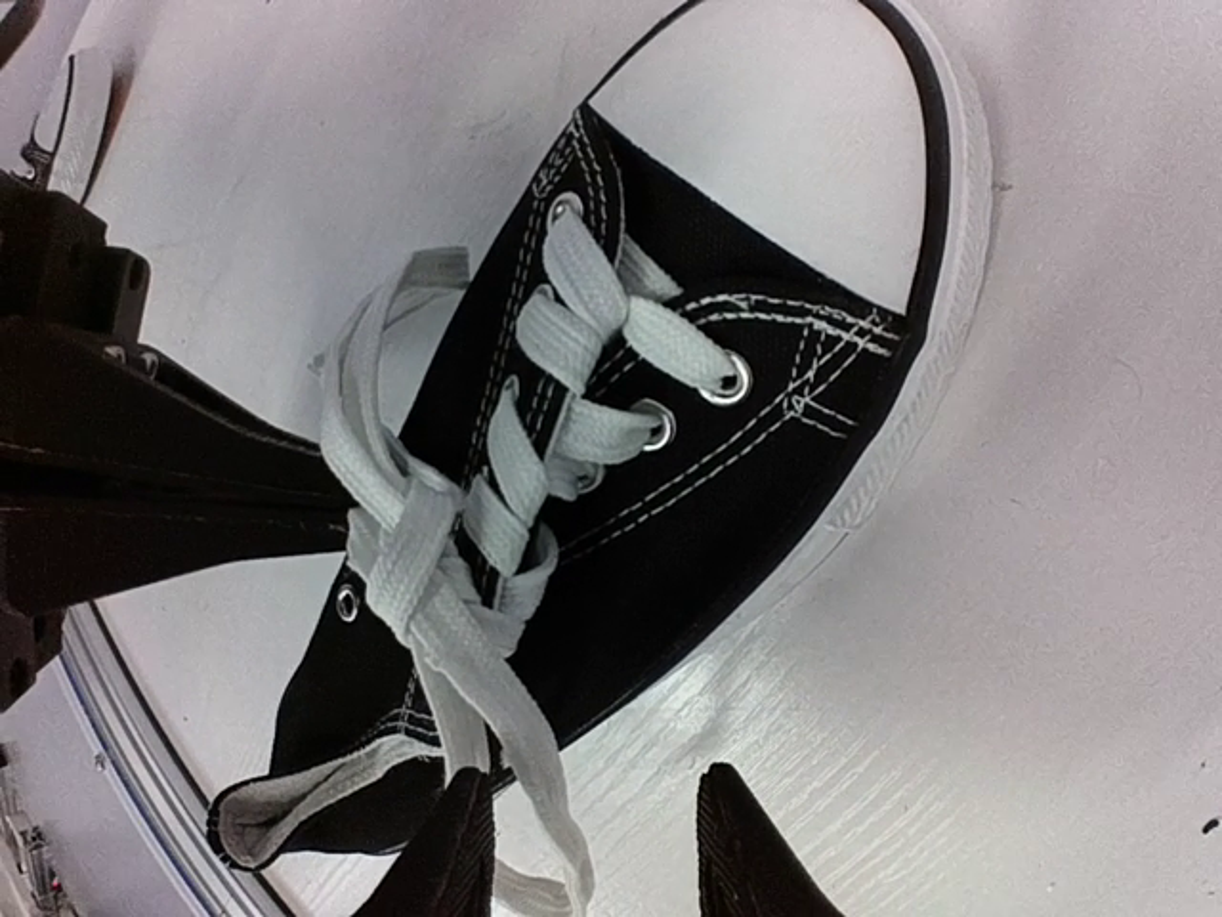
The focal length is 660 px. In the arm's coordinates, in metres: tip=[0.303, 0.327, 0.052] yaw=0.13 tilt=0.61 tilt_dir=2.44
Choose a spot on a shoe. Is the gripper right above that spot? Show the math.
Shoe: pixel (764, 411)
Where the gripper would land: (710, 677)
Gap right in the image ≈ 0.018 m
Gap up in the image ≈ 0.058 m
Image right, in the arm's axes = (cos(yaw), sin(yaw)) = (cos(0.13), sin(0.13)) = (0.992, 0.130)
Image up, in the arm's axes = (-sin(yaw), cos(yaw)) = (-0.130, 0.992)
Move = gap right · image right + gap up · image up = 0.018 · (0.992, 0.130) + 0.058 · (-0.130, 0.992) = (0.010, 0.060) m
New position = tip + move = (0.303, 0.327) + (0.010, 0.060) = (0.313, 0.387) m
Length of the move = √(0.010² + 0.060²) = 0.061 m
Lined up (within 0.02 m)? 0.061 ≥ 0.02, so no
